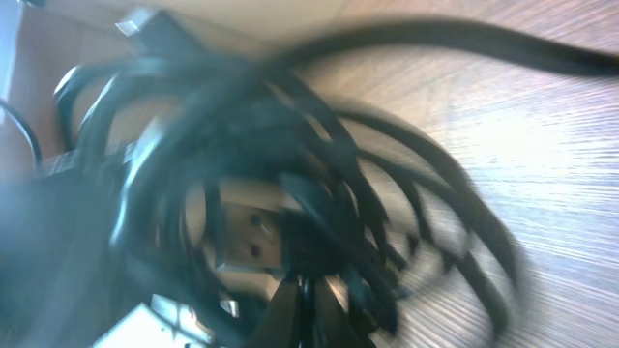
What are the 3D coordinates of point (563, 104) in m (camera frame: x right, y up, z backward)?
(0.192, 0.051, -0.231)

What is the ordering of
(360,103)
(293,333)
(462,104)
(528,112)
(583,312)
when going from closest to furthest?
(293,333), (583,312), (528,112), (462,104), (360,103)

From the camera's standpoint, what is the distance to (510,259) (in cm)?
24.8

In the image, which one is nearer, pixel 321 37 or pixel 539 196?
pixel 539 196

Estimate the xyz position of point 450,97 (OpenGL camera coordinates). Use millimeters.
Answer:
(159, 85, -346)

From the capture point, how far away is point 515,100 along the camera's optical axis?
10.58 inches

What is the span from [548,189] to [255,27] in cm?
82.9

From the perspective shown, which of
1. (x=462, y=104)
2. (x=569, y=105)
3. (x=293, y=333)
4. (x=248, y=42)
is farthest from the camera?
(x=248, y=42)

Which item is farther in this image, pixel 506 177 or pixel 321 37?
pixel 321 37

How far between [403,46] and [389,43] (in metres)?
0.05

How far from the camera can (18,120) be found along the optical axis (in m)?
0.80

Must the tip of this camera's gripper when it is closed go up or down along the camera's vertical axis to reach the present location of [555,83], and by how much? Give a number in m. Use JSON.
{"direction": "up", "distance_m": 0.104}

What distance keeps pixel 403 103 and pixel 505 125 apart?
16.7cm

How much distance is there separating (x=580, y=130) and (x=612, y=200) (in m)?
0.05

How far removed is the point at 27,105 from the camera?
80.6cm

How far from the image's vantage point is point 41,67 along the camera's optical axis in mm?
813

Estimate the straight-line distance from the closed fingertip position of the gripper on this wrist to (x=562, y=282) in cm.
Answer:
21.4

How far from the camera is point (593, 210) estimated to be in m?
0.20

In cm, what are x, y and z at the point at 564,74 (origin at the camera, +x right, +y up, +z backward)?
(19.5, 7.4, -23.4)

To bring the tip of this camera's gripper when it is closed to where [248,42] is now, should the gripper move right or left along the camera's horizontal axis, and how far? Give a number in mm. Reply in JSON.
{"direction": "left", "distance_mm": 173}

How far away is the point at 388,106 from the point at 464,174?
0.619 feet

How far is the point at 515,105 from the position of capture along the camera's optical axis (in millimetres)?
269

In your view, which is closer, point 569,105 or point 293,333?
point 293,333

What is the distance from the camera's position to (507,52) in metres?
0.28

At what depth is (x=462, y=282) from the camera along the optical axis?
0.29 metres

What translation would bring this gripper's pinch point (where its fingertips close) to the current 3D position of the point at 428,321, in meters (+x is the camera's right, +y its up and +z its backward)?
(0.125, -0.116, -0.222)

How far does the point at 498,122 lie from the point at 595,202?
0.10 metres
